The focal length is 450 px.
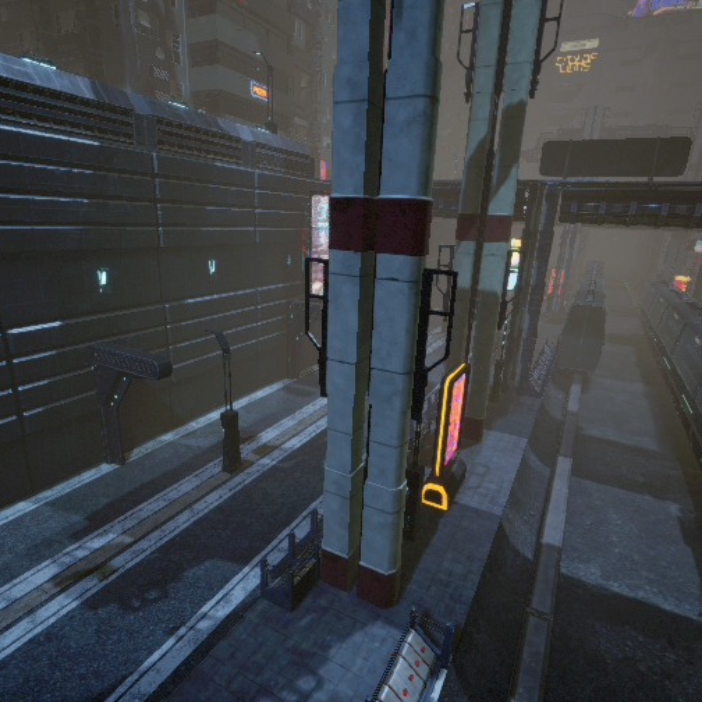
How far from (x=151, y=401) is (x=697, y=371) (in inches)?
1142

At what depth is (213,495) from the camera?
16.2 meters

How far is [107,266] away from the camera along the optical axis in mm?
16982

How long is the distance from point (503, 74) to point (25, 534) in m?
22.8

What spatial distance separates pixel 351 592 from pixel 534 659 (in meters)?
4.78

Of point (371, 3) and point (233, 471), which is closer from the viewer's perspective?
point (371, 3)

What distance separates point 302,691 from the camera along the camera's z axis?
9568 mm

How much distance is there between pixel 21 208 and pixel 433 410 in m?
19.3

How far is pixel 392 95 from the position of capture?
8464 mm

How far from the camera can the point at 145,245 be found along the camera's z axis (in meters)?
18.0

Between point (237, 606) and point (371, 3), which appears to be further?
point (237, 606)

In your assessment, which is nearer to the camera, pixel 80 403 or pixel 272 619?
pixel 272 619

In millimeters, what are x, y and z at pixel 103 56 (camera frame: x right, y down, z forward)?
(-15345, -18303, 28285)

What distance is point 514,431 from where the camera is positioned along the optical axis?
72.5 feet

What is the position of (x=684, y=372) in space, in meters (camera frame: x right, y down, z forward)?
(21.11, 1.39, 27.68)

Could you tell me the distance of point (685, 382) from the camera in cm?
2383

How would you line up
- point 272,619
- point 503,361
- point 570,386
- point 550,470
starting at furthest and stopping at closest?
point 570,386 → point 503,361 → point 550,470 → point 272,619

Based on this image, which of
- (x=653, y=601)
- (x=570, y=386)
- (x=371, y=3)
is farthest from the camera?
(x=570, y=386)

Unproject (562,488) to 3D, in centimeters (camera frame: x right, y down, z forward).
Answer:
(866, 563, 1800)

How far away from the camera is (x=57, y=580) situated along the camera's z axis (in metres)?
12.3

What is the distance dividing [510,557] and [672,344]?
24.1 meters

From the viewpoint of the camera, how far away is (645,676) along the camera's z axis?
11189 mm

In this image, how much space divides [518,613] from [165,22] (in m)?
37.1
